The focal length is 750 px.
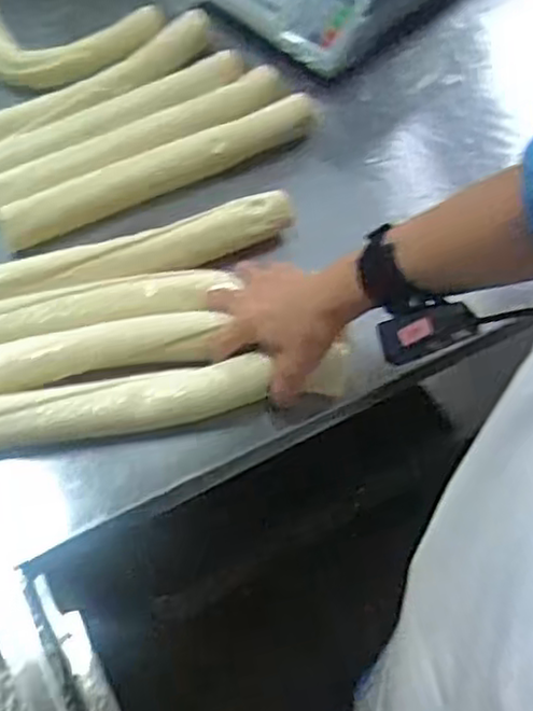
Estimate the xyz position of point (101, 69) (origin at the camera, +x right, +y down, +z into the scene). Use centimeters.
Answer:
(-20.6, -35.7, 91.7)

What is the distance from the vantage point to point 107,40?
928 millimetres

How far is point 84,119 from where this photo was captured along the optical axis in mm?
866

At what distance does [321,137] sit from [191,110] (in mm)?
159

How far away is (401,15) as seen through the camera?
0.97m

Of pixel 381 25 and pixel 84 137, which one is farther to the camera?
pixel 381 25

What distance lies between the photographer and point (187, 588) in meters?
0.69

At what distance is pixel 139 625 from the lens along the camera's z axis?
66.3cm

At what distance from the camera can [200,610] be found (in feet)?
2.24

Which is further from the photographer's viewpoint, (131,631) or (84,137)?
(84,137)

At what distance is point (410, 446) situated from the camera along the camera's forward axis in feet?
2.30

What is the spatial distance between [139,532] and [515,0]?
0.89 metres

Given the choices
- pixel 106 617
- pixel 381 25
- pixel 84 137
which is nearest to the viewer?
pixel 106 617

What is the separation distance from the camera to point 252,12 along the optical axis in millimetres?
972

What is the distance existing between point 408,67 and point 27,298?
2.083 feet

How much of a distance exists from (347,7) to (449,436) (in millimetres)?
547

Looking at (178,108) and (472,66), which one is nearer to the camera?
(178,108)

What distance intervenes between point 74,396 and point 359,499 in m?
0.37

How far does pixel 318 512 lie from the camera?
0.71m

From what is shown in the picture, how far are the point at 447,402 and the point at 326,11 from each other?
52.7 cm

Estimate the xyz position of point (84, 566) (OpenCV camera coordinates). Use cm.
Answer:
(-16.2, 18.7, 66.3)

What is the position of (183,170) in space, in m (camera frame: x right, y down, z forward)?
(-0.096, -0.213, 0.858)

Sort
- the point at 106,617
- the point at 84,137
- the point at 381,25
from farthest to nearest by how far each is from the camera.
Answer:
1. the point at 381,25
2. the point at 84,137
3. the point at 106,617
